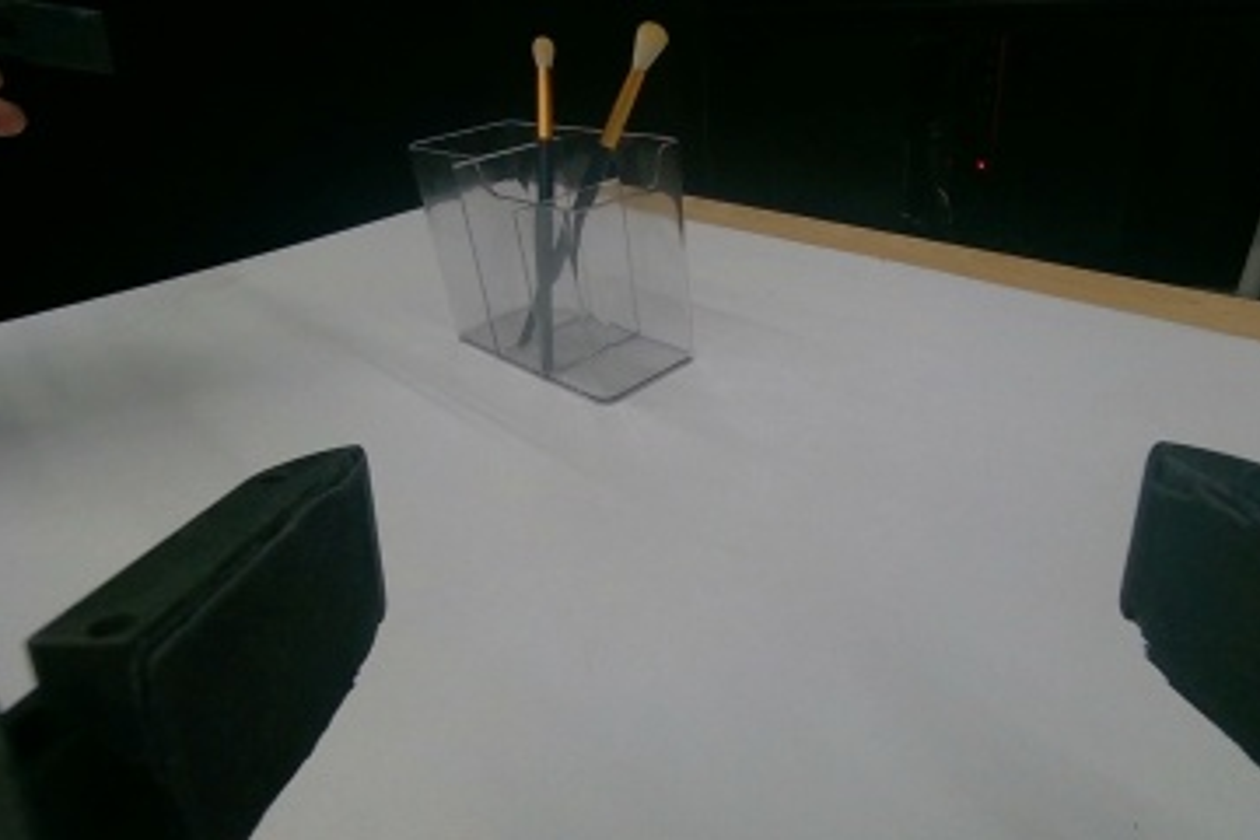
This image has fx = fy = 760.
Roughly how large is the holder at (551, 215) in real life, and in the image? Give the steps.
True size ~ 11.4 cm
Edge pixels: (545, 146), (561, 384)
Apparent size = sqrt((561 - 545)**2 + (384 - 146)**2) = 239 px
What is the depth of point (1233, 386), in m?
0.305
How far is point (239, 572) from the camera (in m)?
0.060
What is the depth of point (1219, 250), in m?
1.445
